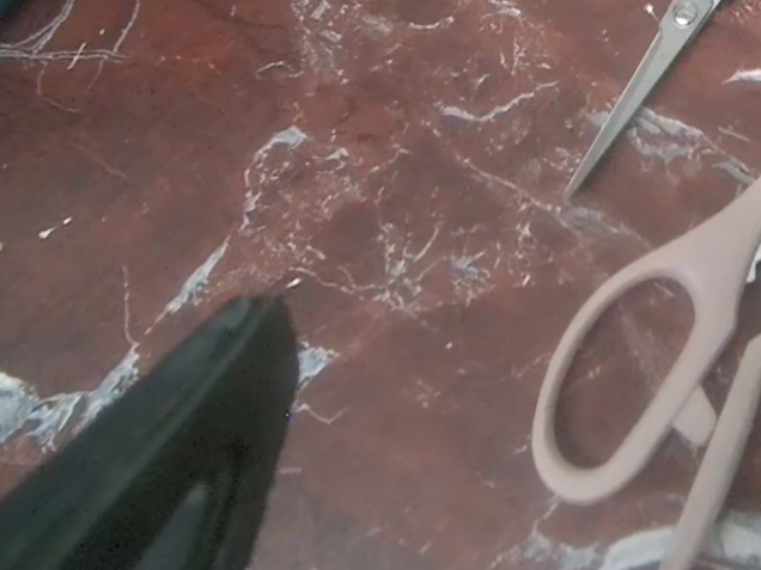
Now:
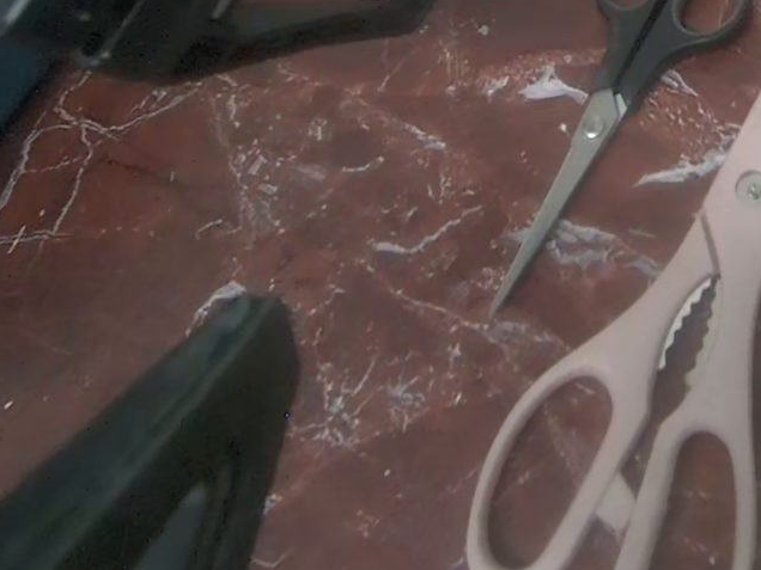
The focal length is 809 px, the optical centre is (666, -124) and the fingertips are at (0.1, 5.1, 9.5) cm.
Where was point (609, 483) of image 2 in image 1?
[689, 394]
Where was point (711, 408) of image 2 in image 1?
out of view
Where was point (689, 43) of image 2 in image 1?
out of view
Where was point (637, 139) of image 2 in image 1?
[731, 31]
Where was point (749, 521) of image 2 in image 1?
out of view
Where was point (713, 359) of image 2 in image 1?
out of view
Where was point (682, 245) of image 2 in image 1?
out of view
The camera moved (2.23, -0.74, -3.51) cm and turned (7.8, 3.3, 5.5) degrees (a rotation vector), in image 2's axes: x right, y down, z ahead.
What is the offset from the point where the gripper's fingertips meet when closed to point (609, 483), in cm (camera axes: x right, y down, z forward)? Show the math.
Same point in image 1: (689, 394)
Lens distortion: small
With the camera's turn undone = (689, 394) rotated by (-7.8, -3.3, -5.5) degrees = (703, 561)
Parallax in x = 703 - 609 = 94 px
Pixels from centre = 703 - 666 = 37 px
Depth = (focal length * move right - pixels from centre * move ahead) / parallax = (809 * 2.23 - 37 * (-3.51)) / 94 = (1804.07 - (-129.87)) / 94 = 1933.94 / 94 = 20.6 cm
Right of the camera: about -1.4 cm
Down from the camera: about 14.5 cm
Offset = (right, down, depth) - fingertips = (-1.4, 14.5, 20.6) - (0.1, 5.1, 9.5) = (-1.5, 9.4, 11.1) cm
Would the fingertips close on that exact spot? no
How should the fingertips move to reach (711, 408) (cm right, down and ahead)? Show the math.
Same point in image 1: out of view, so can't triangulate
Depth: about 22.0 cm
Right of the camera: about 1.2 cm
Down from the camera: about 13.5 cm
Offset = (right, down, depth) - fingertips = (1.2, 13.5, 22.0) - (0.1, 5.1, 9.5) = (1.1, 8.4, 12.5) cm
Would the fingertips close on that exact spot? no
